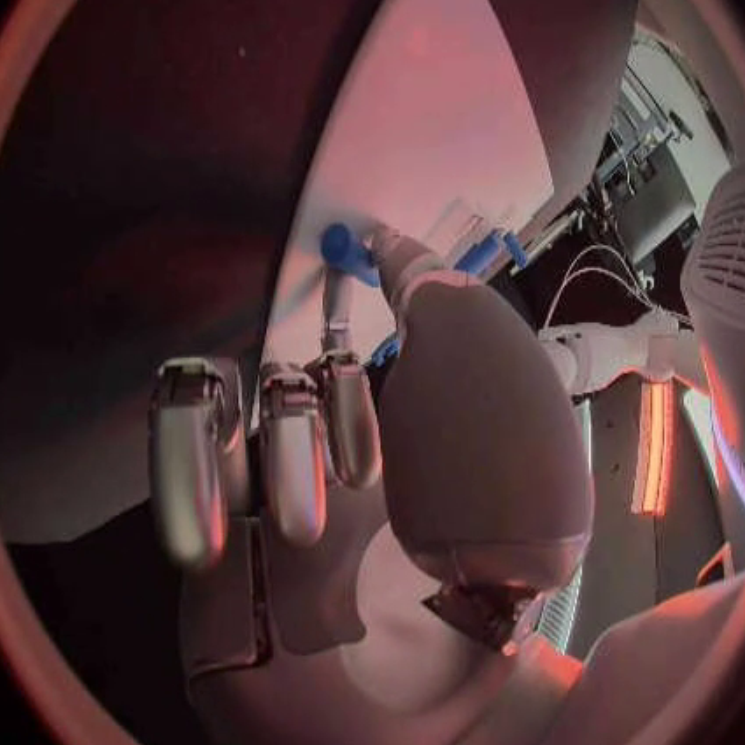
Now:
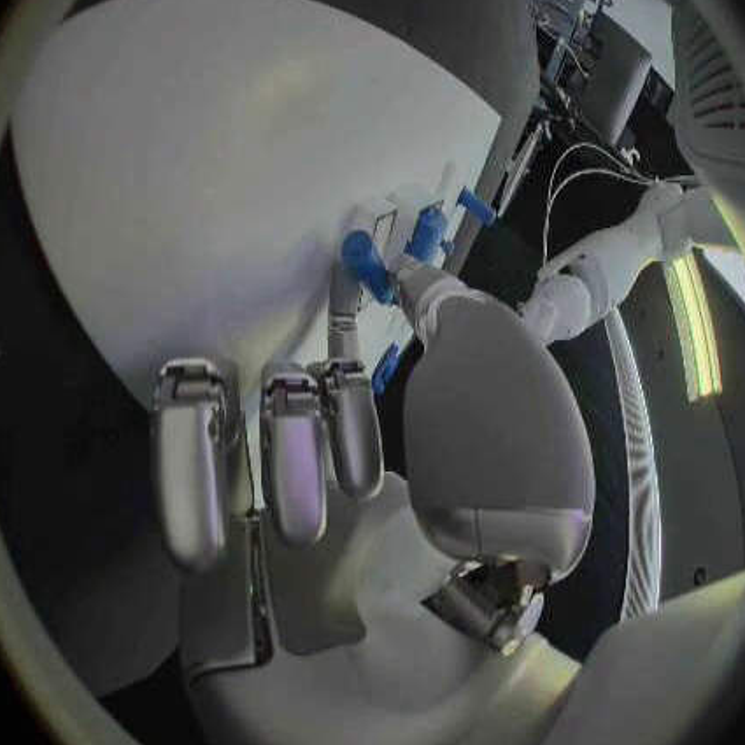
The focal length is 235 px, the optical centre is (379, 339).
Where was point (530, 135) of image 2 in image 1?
[563, 217]
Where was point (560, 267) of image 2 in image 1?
[557, 335]
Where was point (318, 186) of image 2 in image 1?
[459, 165]
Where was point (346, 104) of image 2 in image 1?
[496, 127]
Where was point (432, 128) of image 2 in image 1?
[518, 172]
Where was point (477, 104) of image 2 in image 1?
[547, 172]
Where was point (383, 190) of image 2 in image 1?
[478, 194]
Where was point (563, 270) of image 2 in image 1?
[559, 339]
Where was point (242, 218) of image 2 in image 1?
[426, 149]
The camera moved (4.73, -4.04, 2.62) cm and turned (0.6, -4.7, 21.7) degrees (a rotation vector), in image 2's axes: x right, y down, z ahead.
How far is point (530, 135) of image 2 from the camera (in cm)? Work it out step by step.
Match in image 1: (563, 217)
Lens distortion: too large to triangulate
Depth by eye ≈ 108.2 cm
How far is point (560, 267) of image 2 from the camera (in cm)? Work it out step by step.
Match in image 1: (557, 335)
Lens distortion: too large to triangulate
Depth by eye ≈ 33.2 cm
